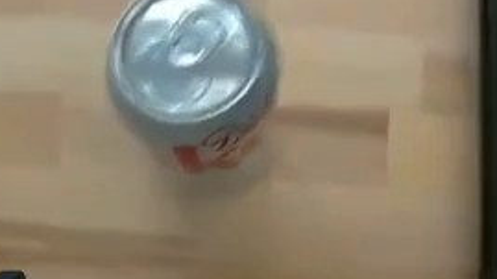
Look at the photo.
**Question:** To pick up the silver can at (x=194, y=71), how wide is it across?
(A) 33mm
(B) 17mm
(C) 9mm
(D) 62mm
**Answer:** D

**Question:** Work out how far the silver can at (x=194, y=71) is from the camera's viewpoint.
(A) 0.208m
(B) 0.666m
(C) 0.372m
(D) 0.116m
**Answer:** A

